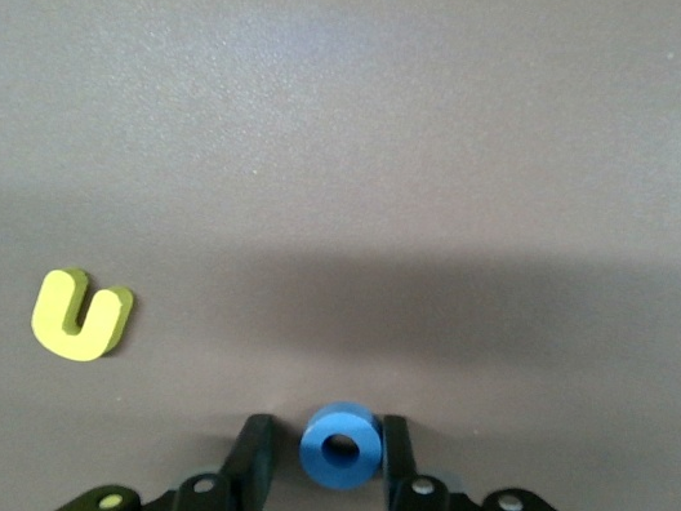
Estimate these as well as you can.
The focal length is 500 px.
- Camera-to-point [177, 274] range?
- Roughly 152 mm.
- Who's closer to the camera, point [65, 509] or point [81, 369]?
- Point [65, 509].
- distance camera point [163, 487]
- Roughly 160 mm.
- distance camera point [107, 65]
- Roughly 146 mm.
